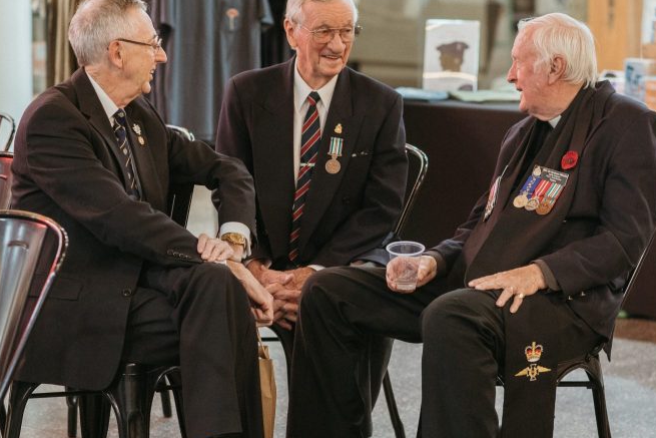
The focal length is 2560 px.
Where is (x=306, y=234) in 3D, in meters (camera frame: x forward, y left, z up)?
(7.09, 0.06, -0.04)

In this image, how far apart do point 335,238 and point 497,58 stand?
11.5 metres

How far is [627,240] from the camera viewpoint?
601 cm

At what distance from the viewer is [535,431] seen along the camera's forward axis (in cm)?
584

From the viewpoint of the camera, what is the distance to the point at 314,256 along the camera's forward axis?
7.14m

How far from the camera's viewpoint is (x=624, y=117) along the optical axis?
6159mm

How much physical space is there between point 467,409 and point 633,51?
9006 mm

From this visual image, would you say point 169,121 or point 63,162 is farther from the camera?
point 169,121

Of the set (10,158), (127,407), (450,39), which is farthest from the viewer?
(450,39)

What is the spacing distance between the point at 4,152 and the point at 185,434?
1254mm

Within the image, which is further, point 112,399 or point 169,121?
point 169,121

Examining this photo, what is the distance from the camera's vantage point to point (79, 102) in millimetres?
6254

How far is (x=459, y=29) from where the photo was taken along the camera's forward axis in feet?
37.3

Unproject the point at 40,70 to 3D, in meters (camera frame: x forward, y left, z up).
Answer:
(14.44, 1.62, 0.83)

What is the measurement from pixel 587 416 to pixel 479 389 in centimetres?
245

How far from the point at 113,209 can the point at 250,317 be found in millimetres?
416

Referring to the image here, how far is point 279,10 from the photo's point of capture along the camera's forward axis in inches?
538

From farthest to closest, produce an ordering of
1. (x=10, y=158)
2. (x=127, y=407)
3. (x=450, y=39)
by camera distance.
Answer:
(x=450, y=39) > (x=10, y=158) > (x=127, y=407)

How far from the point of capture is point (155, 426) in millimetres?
7922

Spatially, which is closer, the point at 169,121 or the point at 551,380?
the point at 551,380

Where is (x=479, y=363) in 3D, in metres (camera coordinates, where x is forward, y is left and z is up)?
(5.75, -0.34, -0.32)

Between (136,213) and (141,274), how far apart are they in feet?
0.83

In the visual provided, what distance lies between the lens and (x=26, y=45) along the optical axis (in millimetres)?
12783
